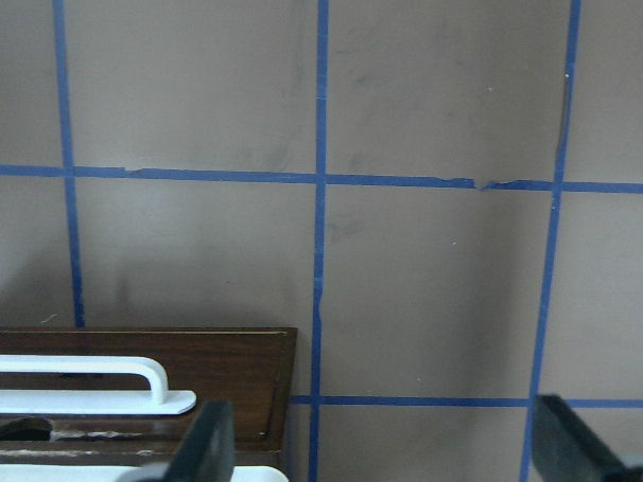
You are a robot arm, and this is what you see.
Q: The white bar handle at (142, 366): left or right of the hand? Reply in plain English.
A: Left, that's it.
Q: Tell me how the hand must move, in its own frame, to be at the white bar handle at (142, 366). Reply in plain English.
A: Move 153 mm to the left, 56 mm down and 181 mm forward.
